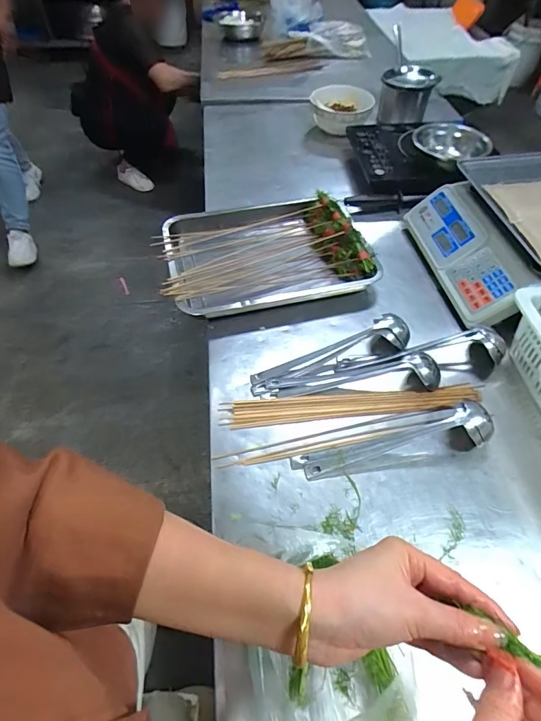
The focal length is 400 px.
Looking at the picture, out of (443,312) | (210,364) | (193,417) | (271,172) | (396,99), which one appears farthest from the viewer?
(193,417)

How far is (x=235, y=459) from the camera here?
0.575 meters

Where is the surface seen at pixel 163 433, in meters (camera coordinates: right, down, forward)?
(-0.390, 0.266, 1.449)

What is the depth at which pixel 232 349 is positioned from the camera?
695 mm

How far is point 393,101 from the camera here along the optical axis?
1.151 meters

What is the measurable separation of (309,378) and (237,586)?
1.387 ft

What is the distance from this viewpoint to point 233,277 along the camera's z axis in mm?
753

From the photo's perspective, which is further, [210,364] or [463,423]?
[210,364]

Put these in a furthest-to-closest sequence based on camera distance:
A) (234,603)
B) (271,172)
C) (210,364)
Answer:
(271,172) > (210,364) > (234,603)

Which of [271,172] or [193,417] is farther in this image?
[193,417]

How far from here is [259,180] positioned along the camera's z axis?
3.360 feet

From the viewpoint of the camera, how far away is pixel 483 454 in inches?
23.01

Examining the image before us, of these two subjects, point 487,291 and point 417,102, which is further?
point 417,102

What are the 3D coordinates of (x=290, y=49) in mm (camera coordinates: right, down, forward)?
(71, -1097, 1406)

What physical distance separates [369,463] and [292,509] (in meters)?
0.129

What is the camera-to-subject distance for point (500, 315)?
0.684 m

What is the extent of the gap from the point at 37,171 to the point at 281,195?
1.984m

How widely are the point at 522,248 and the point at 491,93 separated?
1681 millimetres

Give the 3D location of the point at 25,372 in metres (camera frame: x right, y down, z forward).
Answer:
(-1.009, 0.049, 1.640)

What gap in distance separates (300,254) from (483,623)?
0.681m

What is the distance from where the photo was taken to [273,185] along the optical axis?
101.0 centimetres

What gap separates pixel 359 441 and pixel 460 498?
15.2 centimetres

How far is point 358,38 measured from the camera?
1.364m
